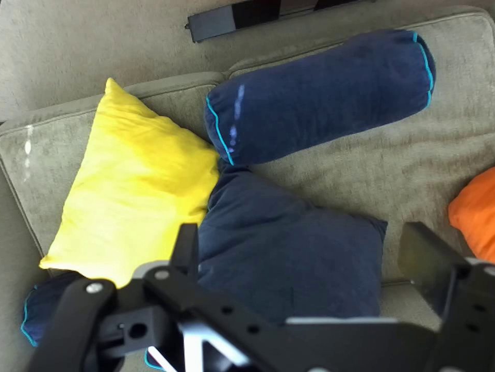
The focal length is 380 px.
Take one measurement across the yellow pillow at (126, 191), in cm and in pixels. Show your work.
True size ≈ 28.3 cm
Opposite edges: (77, 173), (201, 219)
Size in the image = √((201 - 77)² + (219 - 173)²) = 132 px
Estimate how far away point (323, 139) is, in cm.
73.4
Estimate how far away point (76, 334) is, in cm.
8.9
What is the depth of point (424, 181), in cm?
83.2
